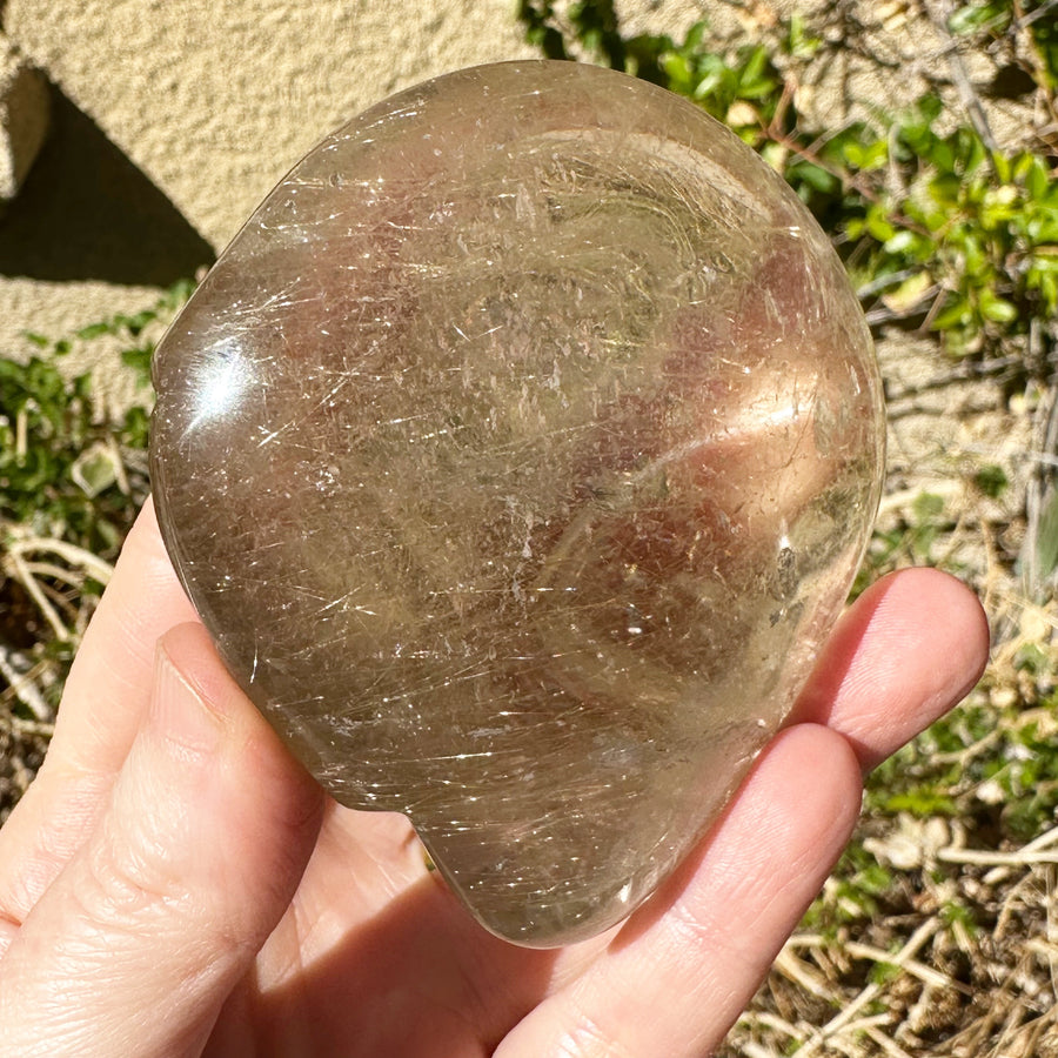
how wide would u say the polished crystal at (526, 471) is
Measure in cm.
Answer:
7.6
